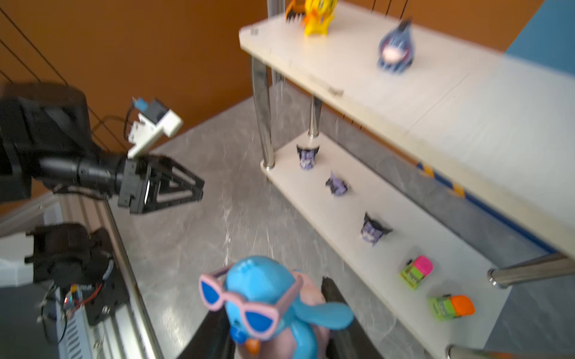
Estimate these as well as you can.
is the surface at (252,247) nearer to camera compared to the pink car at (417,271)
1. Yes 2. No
2
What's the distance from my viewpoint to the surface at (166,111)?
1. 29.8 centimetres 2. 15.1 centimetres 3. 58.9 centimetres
1
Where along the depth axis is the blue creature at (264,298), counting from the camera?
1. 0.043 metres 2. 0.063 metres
2
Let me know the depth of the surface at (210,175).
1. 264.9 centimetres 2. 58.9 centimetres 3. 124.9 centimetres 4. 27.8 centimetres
2
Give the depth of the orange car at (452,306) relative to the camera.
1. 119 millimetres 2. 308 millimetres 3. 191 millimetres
2
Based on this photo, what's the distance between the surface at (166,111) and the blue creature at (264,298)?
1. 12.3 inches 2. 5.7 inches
1
